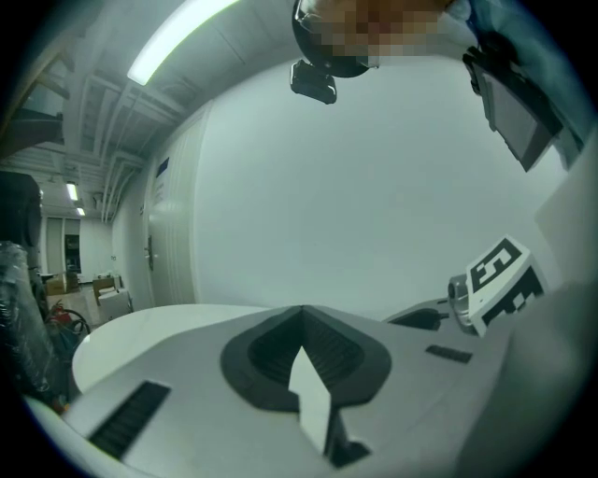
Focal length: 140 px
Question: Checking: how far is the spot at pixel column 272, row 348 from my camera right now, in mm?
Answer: 67 millimeters

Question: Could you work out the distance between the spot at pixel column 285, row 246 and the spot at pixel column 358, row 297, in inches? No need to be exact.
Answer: 11 inches

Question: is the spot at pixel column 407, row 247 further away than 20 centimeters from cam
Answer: yes

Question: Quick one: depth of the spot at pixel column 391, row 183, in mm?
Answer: 365 millimeters

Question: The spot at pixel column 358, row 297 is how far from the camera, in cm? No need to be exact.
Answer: 41 centimeters

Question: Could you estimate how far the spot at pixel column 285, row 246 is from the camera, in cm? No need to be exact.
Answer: 46 centimeters

